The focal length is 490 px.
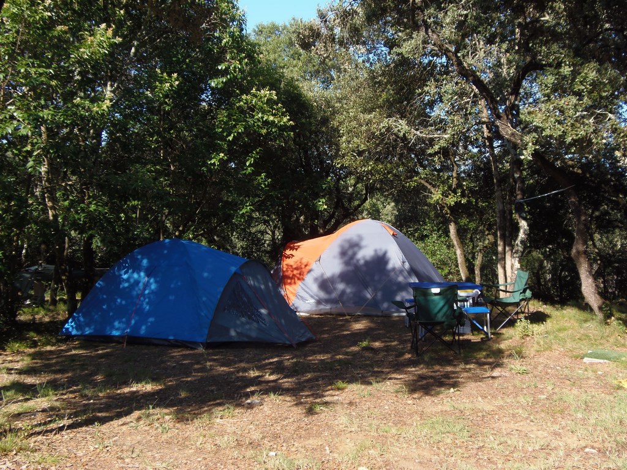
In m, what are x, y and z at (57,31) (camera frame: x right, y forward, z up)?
(-4.07, 7.86, 3.24)

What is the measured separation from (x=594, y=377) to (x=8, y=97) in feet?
31.0

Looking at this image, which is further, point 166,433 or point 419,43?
point 419,43

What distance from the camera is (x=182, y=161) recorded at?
10.4 m

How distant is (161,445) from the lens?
151 inches

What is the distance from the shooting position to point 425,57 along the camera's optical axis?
1140 centimetres

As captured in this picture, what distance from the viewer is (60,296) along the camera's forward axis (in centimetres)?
1355

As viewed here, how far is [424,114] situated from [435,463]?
1028 cm

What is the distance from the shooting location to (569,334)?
7527mm

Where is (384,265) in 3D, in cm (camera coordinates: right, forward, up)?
(152, 1061, -66)

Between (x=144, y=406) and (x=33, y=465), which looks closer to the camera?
(x=33, y=465)

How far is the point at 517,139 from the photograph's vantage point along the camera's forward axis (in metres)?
8.66

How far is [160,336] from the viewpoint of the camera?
7.41 meters

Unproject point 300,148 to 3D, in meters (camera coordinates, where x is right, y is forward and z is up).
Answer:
(-0.37, 14.73, 2.58)

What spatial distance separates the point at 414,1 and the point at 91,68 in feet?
21.0

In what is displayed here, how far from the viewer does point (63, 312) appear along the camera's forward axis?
35.9 feet

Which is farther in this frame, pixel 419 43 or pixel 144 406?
pixel 419 43

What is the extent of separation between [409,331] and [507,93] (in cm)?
507

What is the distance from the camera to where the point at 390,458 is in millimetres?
3559

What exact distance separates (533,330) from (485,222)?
6.70 meters

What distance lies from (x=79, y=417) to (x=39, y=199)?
505 centimetres

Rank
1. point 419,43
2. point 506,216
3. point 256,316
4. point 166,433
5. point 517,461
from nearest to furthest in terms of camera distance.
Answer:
point 517,461, point 166,433, point 256,316, point 419,43, point 506,216

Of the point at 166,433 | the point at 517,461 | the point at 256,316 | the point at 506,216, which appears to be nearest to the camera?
the point at 517,461
